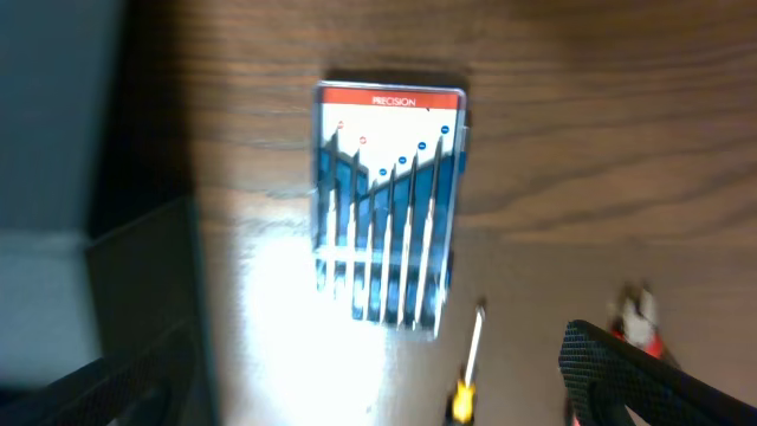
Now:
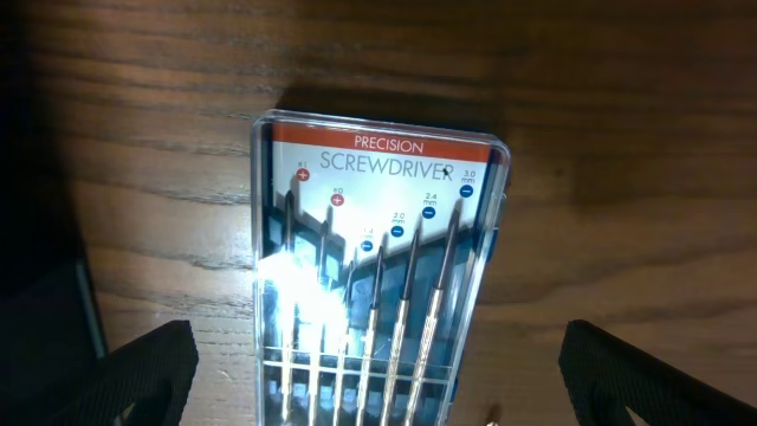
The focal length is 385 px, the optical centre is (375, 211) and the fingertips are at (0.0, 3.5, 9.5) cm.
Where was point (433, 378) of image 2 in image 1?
[433, 269]
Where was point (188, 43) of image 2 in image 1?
[271, 46]
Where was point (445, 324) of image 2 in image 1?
[438, 227]
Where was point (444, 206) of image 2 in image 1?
[431, 141]
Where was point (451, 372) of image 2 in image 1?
[445, 263]
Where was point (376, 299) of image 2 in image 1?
[390, 211]
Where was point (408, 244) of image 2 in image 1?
[409, 169]
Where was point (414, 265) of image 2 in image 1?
[414, 185]
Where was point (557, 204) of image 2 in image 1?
[504, 137]
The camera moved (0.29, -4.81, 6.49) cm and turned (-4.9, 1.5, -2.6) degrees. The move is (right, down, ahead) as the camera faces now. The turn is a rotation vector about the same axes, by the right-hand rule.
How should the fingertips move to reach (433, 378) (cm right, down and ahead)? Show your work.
In image 1: (433, 269)
Lens distortion: small
Corrected for the turn = (433, 269) rotated by (4.9, -1.5, 2.6) degrees = (420, 238)
Parallax in y = 238 - 378 = -140 px
Pixels from centre = 238 - 211 = 27 px
Depth = (focal length * move down - pixels from centre * move ahead) / parallax = (385 * (-4.81) - 27 * 6.49) / (-140) = (-1851.85 - 175.23) / (-140) = -2027.08 / (-140) = 14.5 cm
Right of the camera = (x - centre x) * depth / focal length = (433 - 375) * 14.5 / 385 = 2.2 cm
Down from the camera = (y - centre y) * depth / focal length = (378 - 211) * 14.5 / 385 = 6.3 cm
From the fingertips = (right, down, depth) - fingertips = (2.2, 6.3, 14.5) - (0.0, 3.5, 9.5) = (2.2, 2.8, 5.0) cm
Is that point where the fingertips would close? no
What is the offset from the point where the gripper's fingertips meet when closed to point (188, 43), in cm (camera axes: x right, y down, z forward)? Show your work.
In image 1: (271, 46)
Lens distortion: small
Corrected for the turn = (271, 46) rotated by (4.9, -1.5, 2.6) degrees = (264, -1)
Parallax in x = 264 - 188 = 76 px
Pixels from centre = 264 - 375 = -111 px
Depth = (focal length * move right - pixels from centre * move ahead) / parallax = (385 * 0.29 - (-111) * 6.49) / 76 = (111.65 - (-720.39)) / 76 = 832.04 / 76 = 10.9 cm
Right of the camera = (x - centre x) * depth / focal length = (188 - 375) * 10.9 / 385 = -5.3 cm
Down from the camera = (y - centre y) * depth / focal length = (43 - 211) * 10.9 / 385 = -4.8 cm
From the fingertips = (right, down, depth) - fingertips = (-5.3, -4.8, 10.9) - (0.0, 3.5, 9.5) = (-5.3, -8.3, 1.4) cm
Is that point where the fingertips would close? no
